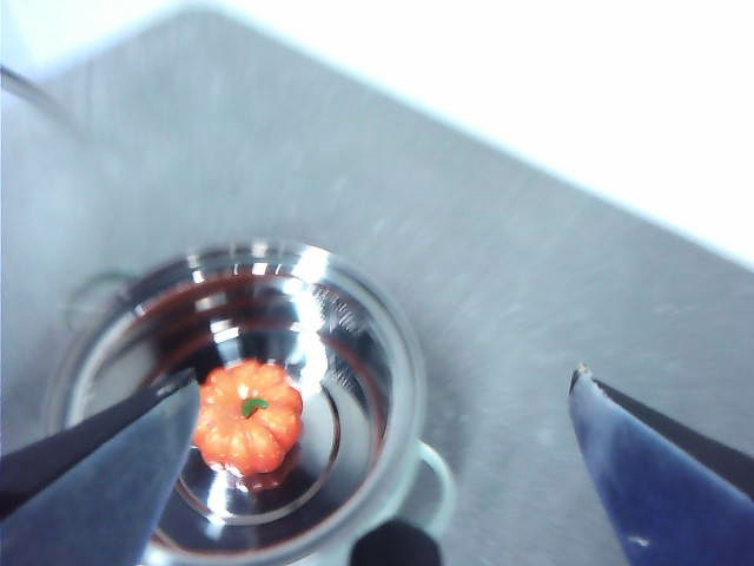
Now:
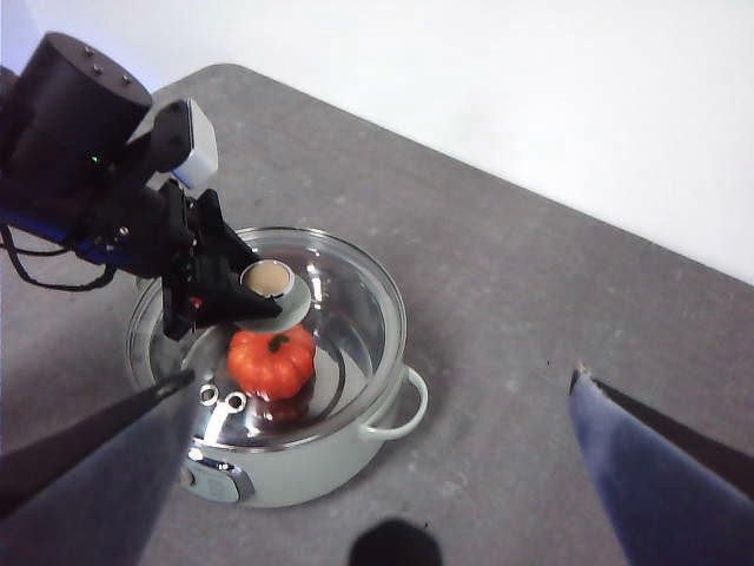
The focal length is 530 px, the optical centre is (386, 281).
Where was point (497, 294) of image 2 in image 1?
[526, 313]
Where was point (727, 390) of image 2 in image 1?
out of view
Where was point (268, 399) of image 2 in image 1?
[240, 475]
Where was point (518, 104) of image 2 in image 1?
[558, 75]
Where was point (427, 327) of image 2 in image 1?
[441, 356]
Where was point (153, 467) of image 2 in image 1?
on the gripper
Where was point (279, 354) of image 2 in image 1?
[254, 420]
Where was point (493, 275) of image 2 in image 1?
[520, 288]
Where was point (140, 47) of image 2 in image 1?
out of view
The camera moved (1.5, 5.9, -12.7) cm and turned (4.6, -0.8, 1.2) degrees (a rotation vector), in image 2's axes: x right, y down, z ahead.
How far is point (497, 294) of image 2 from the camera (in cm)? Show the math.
Same point in image 1: (526, 313)
Lens distortion: small
Corrected for the turn = (526, 313) rotated by (-4.6, 0.8, -1.2) degrees = (536, 353)
Disparity in y = 353 - 294 = 59 px
Pixels from centre = 353 - 281 = 72 px
Depth = (focal length * move down - pixels from centre * move ahead) / disparity = (530 * 5.9 - 72 * (-12.7)) / 59 = (3127 - (-914.4)) / 59 = 4041.4 / 59 = 68.5 cm
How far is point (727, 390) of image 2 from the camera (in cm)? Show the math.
Same point in image 1: out of view, so can't triangulate
Estimated depth: about 61.2 cm
